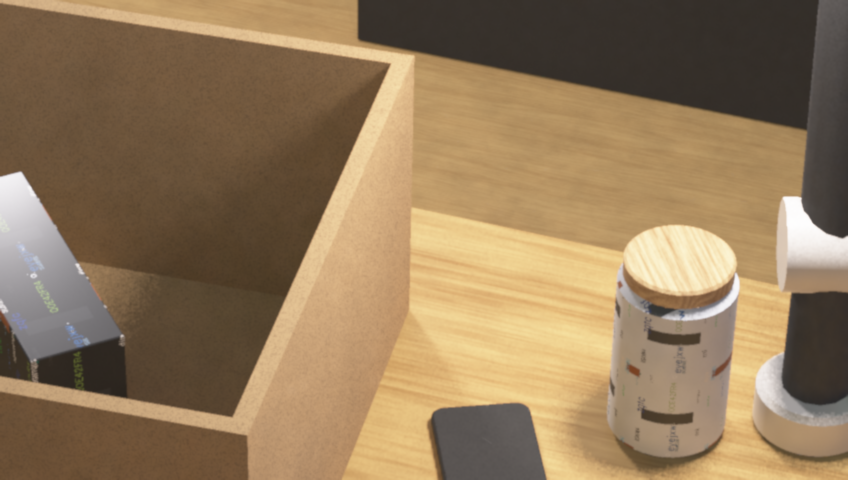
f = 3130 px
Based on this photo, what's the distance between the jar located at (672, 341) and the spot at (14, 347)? 0.43 metres.
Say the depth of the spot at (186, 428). 1.81 metres.
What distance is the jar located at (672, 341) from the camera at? 2.05 metres.
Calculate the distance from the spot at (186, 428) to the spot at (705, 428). 0.44 metres.
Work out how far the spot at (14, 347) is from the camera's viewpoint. 1.96 metres.
